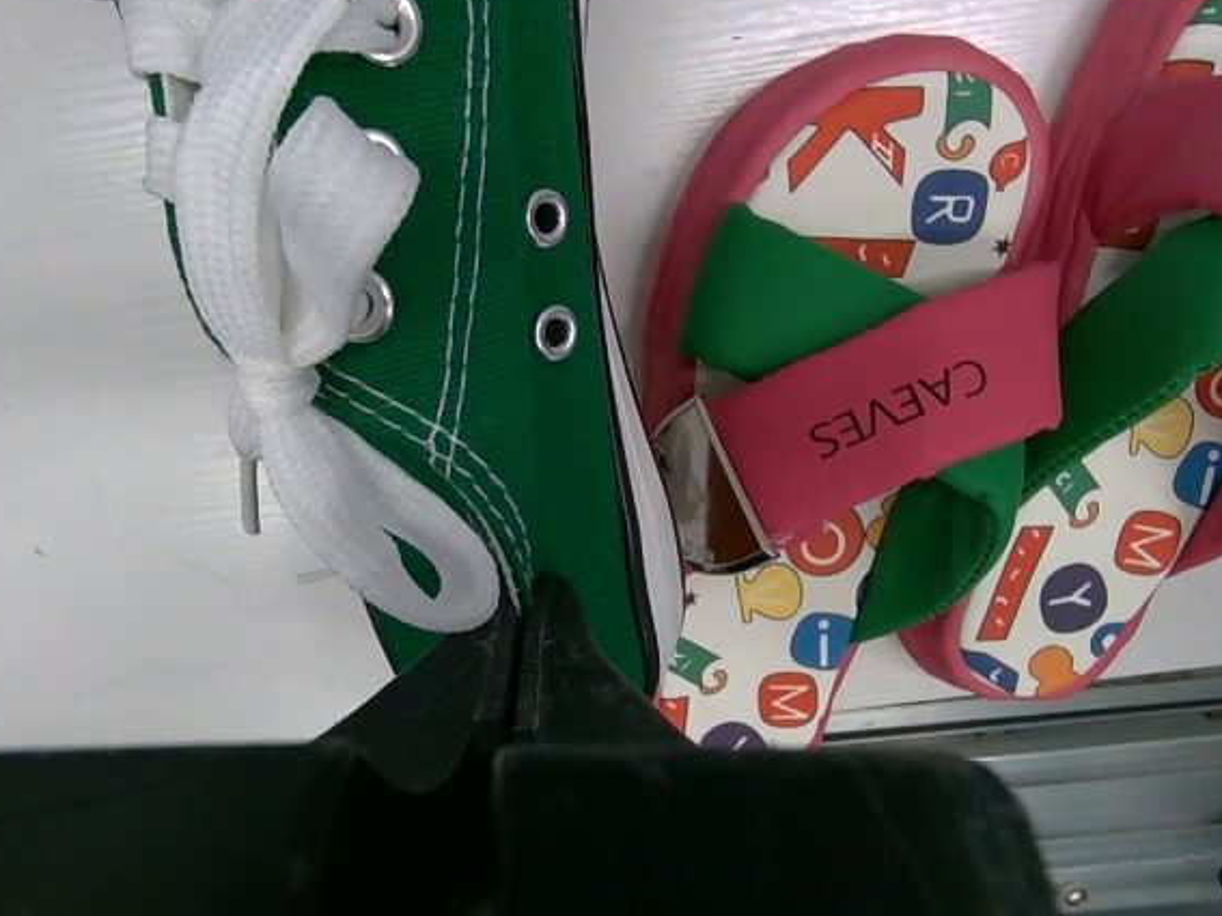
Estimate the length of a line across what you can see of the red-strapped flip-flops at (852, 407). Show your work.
Physical size ≈ 18.5 cm
Edge pixels: (846, 49), (856, 641)
Size in the image = sqrt((856 - 846)^2 + (641 - 49)^2) = 592 px
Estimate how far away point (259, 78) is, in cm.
10.3
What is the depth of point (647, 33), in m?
0.259
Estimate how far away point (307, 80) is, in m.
0.114
